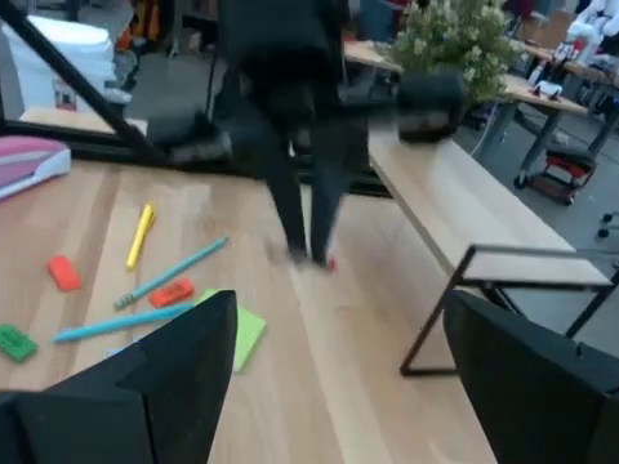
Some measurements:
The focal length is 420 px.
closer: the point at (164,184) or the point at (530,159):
The point at (164,184).
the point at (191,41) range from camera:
3.72 m.
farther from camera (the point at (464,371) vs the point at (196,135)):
The point at (196,135).
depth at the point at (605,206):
3.42 m.
